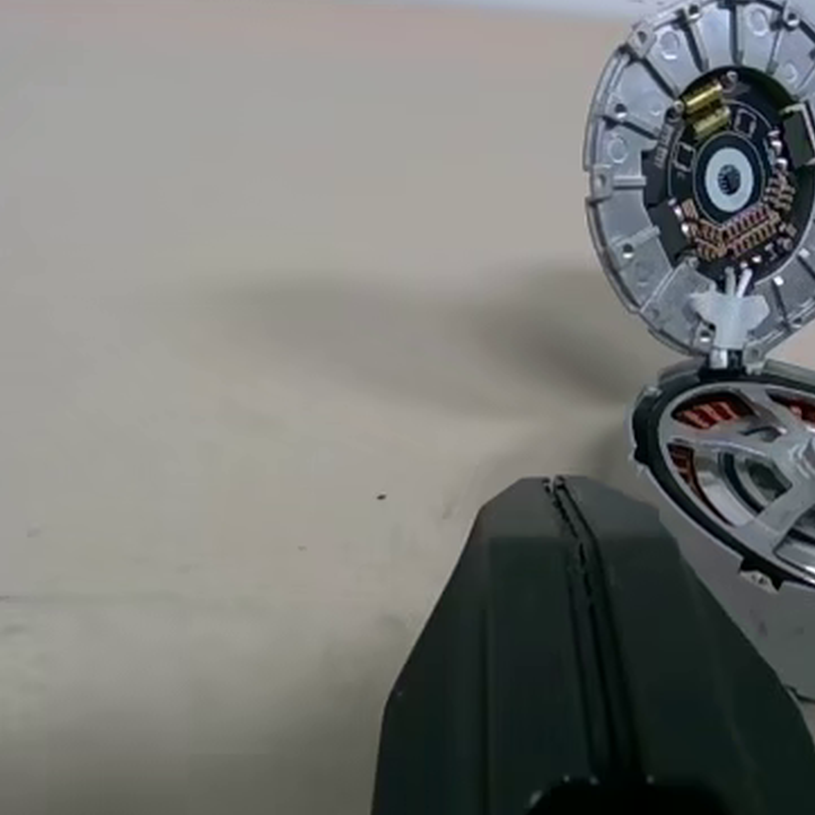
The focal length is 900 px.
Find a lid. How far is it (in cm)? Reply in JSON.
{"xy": [728, 156], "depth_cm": 22.0}
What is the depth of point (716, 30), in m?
0.210
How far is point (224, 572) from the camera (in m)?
0.171
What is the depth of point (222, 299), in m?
0.264
